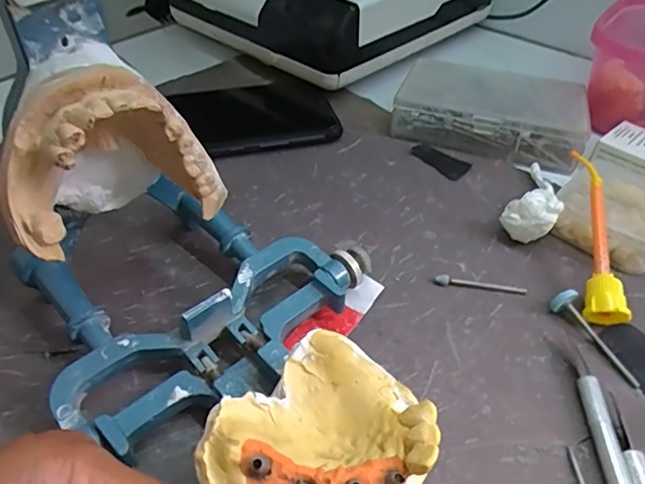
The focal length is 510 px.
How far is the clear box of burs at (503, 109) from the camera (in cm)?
33.7
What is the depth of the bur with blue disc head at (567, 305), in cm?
21.9
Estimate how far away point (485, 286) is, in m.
0.24
